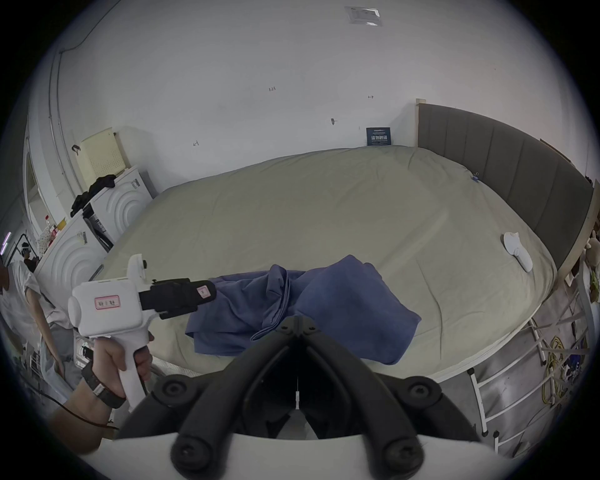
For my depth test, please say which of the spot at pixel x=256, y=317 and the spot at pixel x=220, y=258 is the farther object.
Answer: the spot at pixel x=220, y=258
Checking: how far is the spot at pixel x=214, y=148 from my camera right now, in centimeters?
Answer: 108.3 centimetres
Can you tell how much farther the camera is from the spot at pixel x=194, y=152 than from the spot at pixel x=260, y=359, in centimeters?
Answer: 102.1 centimetres
